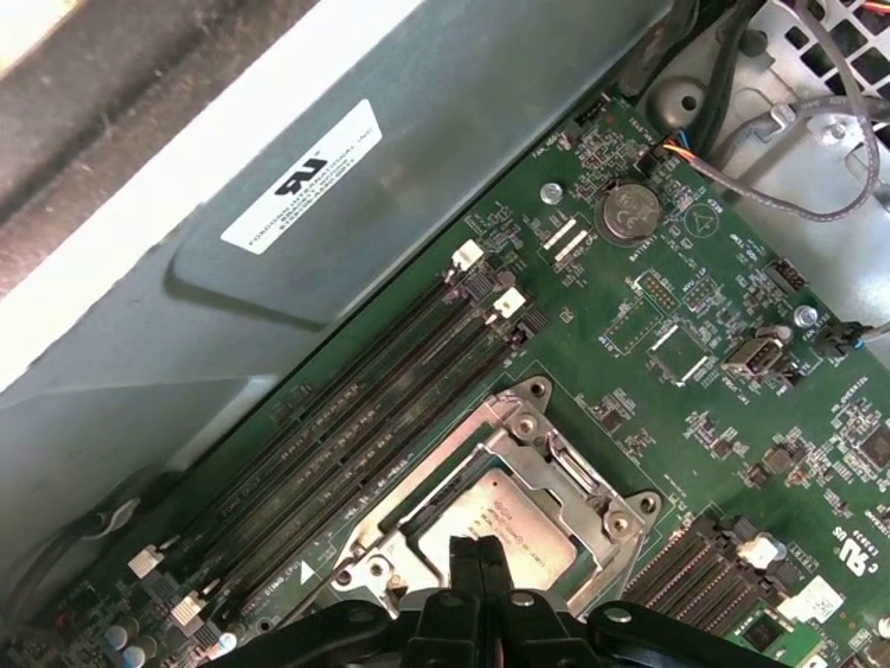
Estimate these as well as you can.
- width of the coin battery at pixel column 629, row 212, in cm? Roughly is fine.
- About 2cm.
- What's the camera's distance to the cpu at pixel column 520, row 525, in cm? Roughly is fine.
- About 18cm.
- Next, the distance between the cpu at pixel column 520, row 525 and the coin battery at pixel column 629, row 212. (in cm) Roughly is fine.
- About 11cm.
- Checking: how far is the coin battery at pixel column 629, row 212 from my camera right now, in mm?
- About 189mm.
